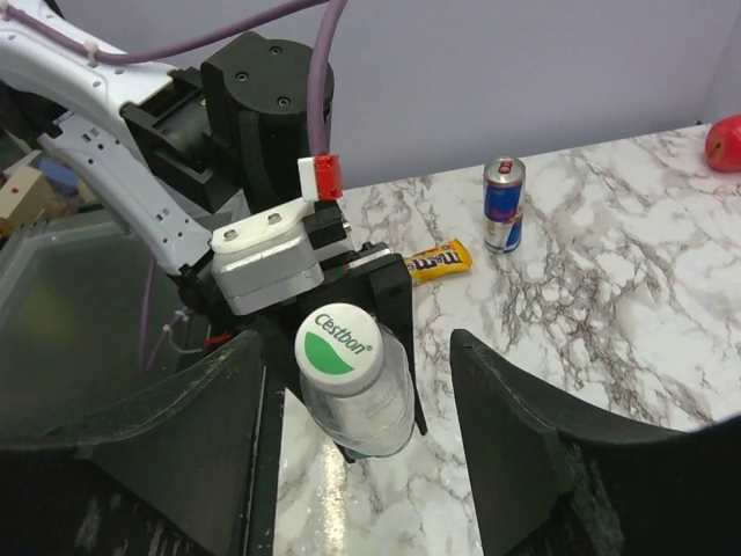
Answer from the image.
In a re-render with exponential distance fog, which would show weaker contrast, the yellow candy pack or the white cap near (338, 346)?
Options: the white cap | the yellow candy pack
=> the yellow candy pack
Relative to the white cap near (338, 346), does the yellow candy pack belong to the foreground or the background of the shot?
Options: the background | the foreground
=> the background
